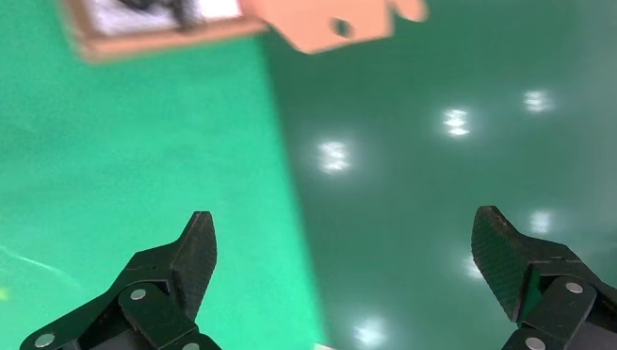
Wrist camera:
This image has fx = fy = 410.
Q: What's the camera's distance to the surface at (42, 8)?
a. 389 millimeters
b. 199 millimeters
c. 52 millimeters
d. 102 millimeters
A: a
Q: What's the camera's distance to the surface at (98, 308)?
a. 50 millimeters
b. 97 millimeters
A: b
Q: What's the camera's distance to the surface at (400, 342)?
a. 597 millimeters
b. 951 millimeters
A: a
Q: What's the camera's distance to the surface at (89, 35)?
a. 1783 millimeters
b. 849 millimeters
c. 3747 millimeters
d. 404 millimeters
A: d
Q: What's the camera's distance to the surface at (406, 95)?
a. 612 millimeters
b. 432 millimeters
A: a
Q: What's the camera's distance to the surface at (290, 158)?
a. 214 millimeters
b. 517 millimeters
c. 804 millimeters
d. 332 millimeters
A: b
